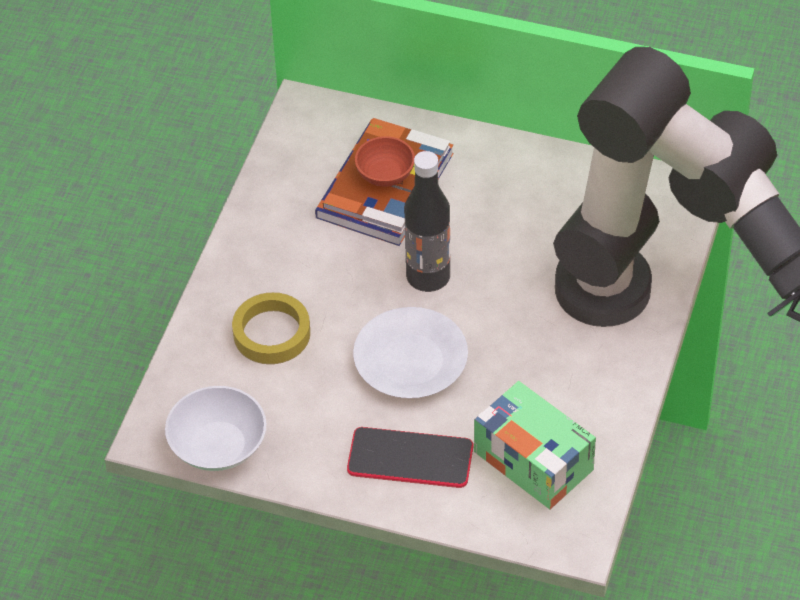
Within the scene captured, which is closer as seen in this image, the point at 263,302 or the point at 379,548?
the point at 263,302

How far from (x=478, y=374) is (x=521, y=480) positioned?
7.40 inches

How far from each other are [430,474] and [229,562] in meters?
0.732

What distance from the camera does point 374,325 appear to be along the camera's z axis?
330.3cm

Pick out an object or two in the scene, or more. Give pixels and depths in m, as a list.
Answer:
- bottle [427,228]: 3.257 m
- box [534,444]: 3.111 m

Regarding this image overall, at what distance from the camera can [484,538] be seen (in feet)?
10.211

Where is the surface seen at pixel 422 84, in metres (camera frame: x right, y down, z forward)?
(0.032, -0.303, 3.529)

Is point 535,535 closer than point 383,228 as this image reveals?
Yes

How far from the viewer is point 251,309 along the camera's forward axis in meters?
3.323

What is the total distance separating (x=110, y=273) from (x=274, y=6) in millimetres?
822

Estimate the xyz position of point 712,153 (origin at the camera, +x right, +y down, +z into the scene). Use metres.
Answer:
(0.386, -0.181, 3.098)

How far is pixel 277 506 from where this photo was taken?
10.365ft

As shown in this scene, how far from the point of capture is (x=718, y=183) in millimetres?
3109

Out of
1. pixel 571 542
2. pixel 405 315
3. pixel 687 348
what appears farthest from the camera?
pixel 687 348

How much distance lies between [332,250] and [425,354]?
0.727 ft

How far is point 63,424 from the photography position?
397.8 centimetres

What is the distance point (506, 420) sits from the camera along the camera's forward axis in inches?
123.41

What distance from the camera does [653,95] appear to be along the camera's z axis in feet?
9.857
